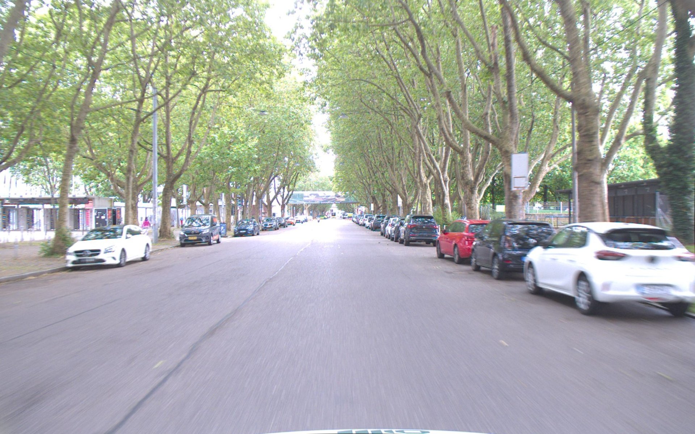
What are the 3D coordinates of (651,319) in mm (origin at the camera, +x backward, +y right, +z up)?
(-8929, 4549, -1545)

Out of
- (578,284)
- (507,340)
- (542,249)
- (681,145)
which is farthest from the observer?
(681,145)

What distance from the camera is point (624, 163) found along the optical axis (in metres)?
59.4

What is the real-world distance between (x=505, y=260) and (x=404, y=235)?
712 inches

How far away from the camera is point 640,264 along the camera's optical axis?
9012mm

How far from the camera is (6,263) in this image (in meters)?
21.2

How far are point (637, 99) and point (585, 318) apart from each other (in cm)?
2526

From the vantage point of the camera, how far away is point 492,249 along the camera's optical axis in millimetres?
15237

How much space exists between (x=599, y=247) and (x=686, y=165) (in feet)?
57.7

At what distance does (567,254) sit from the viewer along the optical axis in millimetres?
10294

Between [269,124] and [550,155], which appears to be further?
[269,124]

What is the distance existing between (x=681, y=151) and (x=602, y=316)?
18115 millimetres

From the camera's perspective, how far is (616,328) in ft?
26.7

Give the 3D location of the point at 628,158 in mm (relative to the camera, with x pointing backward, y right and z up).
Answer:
(-59119, 27863, 5294)

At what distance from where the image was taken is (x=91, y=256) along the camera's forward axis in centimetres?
1960

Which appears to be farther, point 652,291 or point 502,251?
point 502,251

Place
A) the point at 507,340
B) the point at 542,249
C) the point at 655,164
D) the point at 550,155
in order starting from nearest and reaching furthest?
the point at 507,340 < the point at 542,249 < the point at 655,164 < the point at 550,155

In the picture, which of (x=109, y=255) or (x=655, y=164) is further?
(x=655, y=164)

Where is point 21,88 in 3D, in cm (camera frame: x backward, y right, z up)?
(-3264, -1854, 667)

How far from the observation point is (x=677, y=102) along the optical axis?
23.9 metres

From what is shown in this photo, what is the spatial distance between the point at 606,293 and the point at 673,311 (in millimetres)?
1516

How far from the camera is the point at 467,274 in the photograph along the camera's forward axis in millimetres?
15542

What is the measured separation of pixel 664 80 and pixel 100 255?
2886 cm
